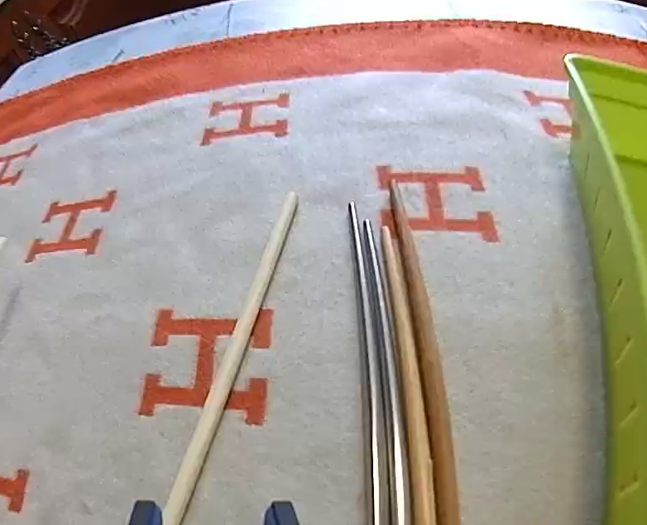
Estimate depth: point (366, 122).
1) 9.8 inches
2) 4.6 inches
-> 1)
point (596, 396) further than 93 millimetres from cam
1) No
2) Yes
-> 2)
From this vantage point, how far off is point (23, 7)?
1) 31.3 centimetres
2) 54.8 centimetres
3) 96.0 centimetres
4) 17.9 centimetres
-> 2)
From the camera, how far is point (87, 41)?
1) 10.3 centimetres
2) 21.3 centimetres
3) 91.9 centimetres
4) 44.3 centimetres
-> 4)
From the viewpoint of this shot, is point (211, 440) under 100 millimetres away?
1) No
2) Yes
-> 1)
